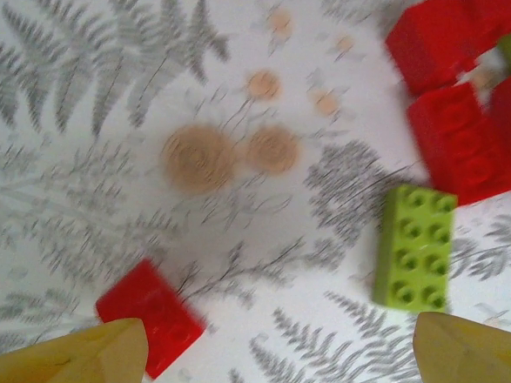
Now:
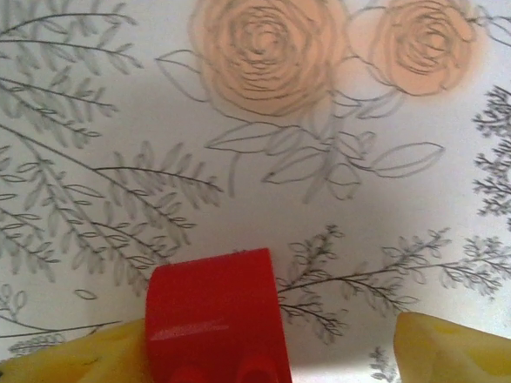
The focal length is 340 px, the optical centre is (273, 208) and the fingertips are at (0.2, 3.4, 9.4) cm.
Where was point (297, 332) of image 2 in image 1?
[228, 306]
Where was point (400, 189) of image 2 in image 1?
[273, 219]
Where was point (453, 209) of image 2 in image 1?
[303, 226]
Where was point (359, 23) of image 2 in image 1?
[239, 146]
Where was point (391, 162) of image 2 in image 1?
[266, 206]
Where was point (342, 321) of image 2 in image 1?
[254, 295]
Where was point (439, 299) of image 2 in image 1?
[307, 275]
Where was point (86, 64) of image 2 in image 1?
[113, 178]
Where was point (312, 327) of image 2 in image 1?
[236, 301]
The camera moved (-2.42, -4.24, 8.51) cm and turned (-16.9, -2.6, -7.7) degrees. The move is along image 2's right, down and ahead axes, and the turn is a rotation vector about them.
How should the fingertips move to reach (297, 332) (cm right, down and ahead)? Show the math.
In image 1: (228, 306)
Lens distortion: small
With the camera's turn undone = (228, 306) rotated by (16.9, 2.6, 7.7) degrees = (239, 198)
Parallax in y = 198 - 332 = -134 px
Pixels from centre = 198 - 208 = -10 px
Depth = (focal length * move down - pixels from centre * move ahead) / parallax = (340 * (-4.24) - (-10) * 8.51) / (-134) = (-1441.6 - (-85.1)) / (-134) = -1356.5 / (-134) = 10.1 cm
Right of the camera = (x - centre x) * depth / focal length = (297 - 273) * 10.1 / 340 = 0.7 cm
Down from the camera = (y - centre y) * depth / focal length = (332 - 208) * 10.1 / 340 = 3.7 cm
Offset = (right, down, depth) - fingertips = (0.7, 3.7, 10.1) - (0.2, 3.4, 9.4) = (0.5, 0.3, 0.7) cm
Between the fingers? maybe
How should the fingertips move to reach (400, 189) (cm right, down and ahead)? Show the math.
In image 1: (273, 219)
Lens distortion: small
With the camera's turn undone = (273, 219) rotated by (16.9, 2.6, 7.7) degrees = (294, 118)
Parallax in x = 294 - 400 = -106 px
Pixels from centre = 294 - 273 = 21 px
Depth = (focal length * move right - pixels from centre * move ahead) / parallax = (340 * (-2.42) - 21 * 8.51) / (-106) = (-822.8 - 178.71) / (-106) = -1001.51 / (-106) = 9.4 cm
Right of the camera = (x - centre x) * depth / focal length = (400 - 273) * 9.4 / 340 = 3.5 cm
Down from the camera = (y - centre y) * depth / focal length = (189 - 208) * 9.4 / 340 = -0.5 cm
Offset = (right, down, depth) - fingertips = (3.5, -0.5, 9.4) - (0.2, 3.4, 9.4) = (3.3, -3.9, 0.0) cm
Between the fingers? no
